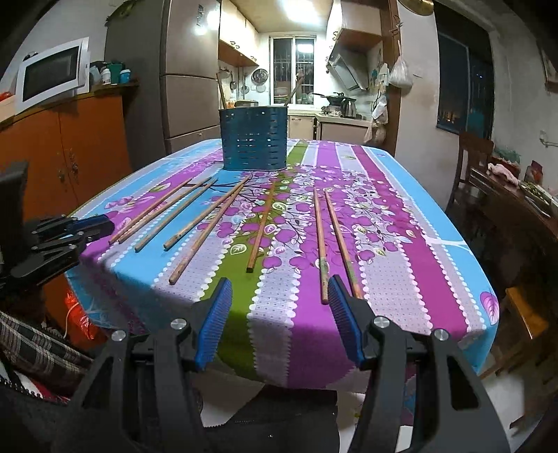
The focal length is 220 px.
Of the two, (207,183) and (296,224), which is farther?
(207,183)

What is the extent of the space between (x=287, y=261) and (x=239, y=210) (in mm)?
126

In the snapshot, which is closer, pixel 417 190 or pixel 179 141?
pixel 417 190

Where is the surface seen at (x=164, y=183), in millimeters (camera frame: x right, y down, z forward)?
(-257, -104, 415)

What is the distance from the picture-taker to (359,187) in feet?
1.249

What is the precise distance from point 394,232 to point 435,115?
1.667 m

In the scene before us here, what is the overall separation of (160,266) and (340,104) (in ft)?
7.780

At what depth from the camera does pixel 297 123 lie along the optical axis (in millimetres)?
2932

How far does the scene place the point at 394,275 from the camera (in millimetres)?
193

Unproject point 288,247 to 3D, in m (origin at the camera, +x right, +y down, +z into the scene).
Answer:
(0.009, 0.019, 0.233)

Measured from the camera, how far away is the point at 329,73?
2777mm

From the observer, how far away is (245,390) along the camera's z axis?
2.168 feet

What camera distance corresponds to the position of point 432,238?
24.4cm

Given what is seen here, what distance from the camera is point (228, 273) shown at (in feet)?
0.658

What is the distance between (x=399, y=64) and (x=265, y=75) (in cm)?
261.4

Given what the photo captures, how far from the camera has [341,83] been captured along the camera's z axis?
9.090 ft

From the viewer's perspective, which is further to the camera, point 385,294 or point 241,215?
point 241,215
